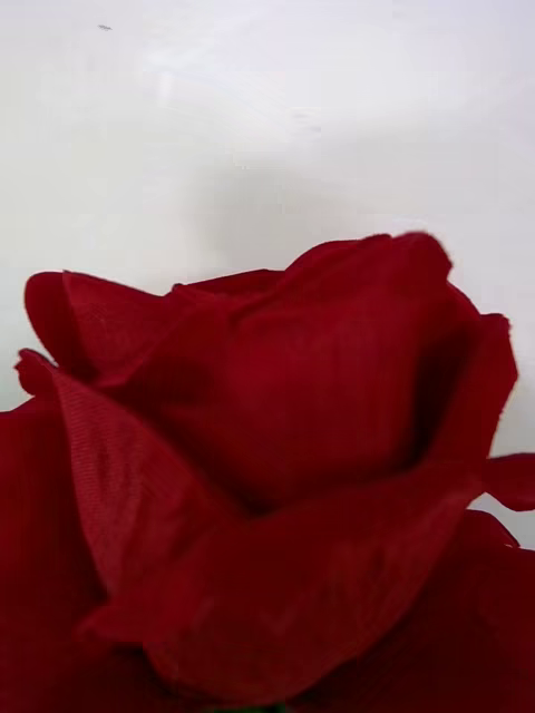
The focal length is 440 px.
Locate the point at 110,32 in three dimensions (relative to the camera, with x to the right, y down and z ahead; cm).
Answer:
(-3.5, -7.6, 10.1)

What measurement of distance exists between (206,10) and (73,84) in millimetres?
36

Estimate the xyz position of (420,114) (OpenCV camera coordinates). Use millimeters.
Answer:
(34, -52, 92)

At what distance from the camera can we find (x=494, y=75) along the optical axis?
0.089m

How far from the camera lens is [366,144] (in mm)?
94

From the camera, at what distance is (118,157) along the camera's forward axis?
103 mm

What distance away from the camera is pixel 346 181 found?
0.095 m

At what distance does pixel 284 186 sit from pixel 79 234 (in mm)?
51

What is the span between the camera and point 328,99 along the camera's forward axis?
0.310 feet

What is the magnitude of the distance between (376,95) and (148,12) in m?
0.055

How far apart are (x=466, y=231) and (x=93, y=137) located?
8.8 centimetres

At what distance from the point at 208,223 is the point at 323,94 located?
0.122ft

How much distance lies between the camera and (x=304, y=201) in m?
0.097

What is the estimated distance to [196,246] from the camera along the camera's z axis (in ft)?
0.335

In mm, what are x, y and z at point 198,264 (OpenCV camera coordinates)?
(-15, -22, 102)

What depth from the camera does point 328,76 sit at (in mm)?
94

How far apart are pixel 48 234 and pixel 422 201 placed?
8.9cm

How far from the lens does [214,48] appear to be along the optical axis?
9.7 cm
